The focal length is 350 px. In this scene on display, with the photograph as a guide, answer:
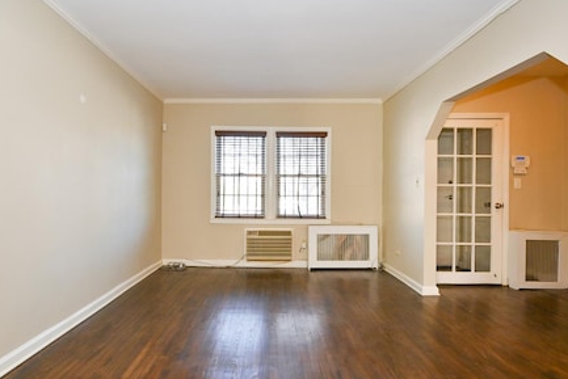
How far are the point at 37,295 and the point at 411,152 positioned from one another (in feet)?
14.1

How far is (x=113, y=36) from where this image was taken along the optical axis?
329 cm

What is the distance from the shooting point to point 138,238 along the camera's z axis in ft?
15.2

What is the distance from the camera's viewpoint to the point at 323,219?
18.9 ft

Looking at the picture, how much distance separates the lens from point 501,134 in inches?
189

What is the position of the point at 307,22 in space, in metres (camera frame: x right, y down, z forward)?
(0.20, -1.45, 3.08)

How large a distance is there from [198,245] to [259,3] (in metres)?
3.96

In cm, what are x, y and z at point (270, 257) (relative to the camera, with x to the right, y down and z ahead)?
(-23, 109, 559)

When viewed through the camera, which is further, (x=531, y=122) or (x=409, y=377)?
(x=531, y=122)

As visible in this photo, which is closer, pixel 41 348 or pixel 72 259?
pixel 41 348

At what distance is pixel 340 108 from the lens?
5.78 m

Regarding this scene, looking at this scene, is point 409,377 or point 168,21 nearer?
point 409,377

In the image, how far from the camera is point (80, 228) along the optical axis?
10.3ft

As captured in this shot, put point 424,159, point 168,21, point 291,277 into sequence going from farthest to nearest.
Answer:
1. point 291,277
2. point 424,159
3. point 168,21

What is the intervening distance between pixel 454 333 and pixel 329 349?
1184mm

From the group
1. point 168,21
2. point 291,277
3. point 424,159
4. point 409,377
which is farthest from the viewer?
point 291,277

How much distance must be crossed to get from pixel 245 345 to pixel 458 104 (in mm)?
4047

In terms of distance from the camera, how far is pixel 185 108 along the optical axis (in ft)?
18.6

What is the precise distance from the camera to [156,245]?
17.7 feet

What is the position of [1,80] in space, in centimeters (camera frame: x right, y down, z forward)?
(-183, -70, 218)

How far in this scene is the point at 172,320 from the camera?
3.26 metres

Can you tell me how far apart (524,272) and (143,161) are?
520 centimetres

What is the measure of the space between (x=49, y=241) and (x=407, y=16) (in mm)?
3450
